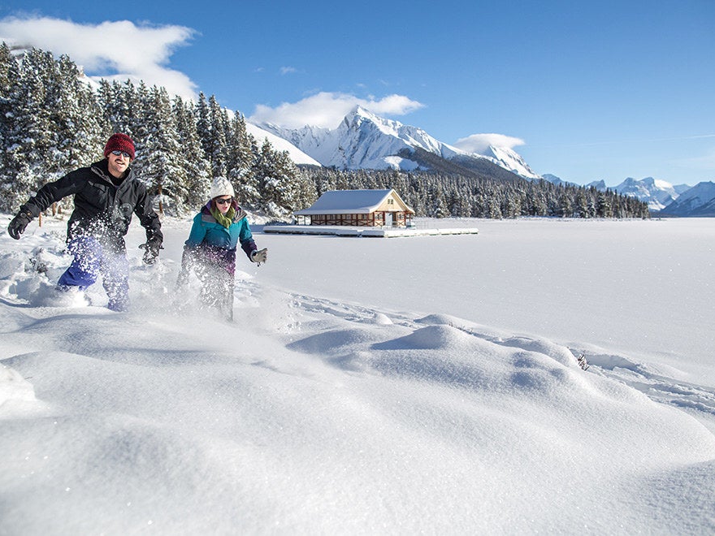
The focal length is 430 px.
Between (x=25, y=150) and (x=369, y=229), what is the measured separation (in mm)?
25218

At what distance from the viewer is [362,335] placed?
343 centimetres

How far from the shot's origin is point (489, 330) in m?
5.10

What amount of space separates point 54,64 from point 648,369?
152ft

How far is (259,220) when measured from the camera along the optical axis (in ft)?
169

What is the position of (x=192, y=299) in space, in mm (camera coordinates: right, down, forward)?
(-1762, 337, 4600)

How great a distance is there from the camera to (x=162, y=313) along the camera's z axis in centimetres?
383

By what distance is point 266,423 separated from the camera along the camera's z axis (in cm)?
153

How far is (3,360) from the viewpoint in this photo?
72.8 inches

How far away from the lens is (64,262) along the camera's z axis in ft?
23.0

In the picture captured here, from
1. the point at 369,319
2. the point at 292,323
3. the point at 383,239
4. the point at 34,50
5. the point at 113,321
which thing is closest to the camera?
the point at 113,321

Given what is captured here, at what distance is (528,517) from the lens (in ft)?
4.33

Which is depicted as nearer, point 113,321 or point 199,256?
point 113,321

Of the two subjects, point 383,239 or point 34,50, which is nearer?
point 383,239

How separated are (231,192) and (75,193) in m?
1.50

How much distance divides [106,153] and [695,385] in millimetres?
5618

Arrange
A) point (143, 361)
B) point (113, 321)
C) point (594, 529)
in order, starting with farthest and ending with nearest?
point (113, 321) > point (143, 361) > point (594, 529)

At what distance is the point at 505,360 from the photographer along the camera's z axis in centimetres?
274

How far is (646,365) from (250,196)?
4871cm

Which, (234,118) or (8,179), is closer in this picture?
(8,179)

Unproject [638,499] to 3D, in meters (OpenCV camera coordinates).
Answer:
(0.95, 0.78, 1.43)

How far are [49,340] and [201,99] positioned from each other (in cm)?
5414

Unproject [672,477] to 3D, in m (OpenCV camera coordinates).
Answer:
(1.15, 0.76, 1.55)
